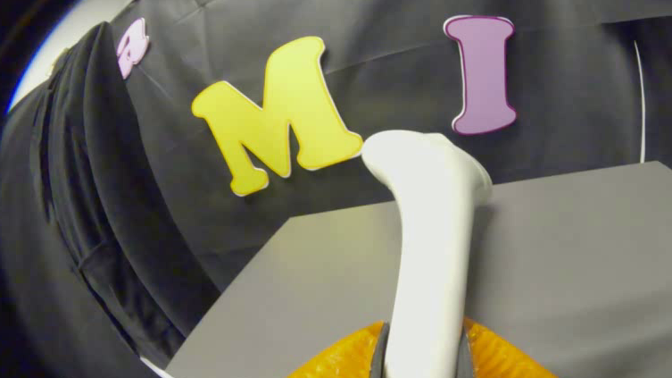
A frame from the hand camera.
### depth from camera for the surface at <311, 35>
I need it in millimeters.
About 512 millimeters.

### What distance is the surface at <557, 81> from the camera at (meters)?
About 0.408 meters.

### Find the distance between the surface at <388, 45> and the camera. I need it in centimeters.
About 48.6 centimeters.

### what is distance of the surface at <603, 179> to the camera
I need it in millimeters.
About 196 millimeters.

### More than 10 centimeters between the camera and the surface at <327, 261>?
Yes.

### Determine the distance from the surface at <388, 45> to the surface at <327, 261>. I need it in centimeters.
About 46.1 centimeters.

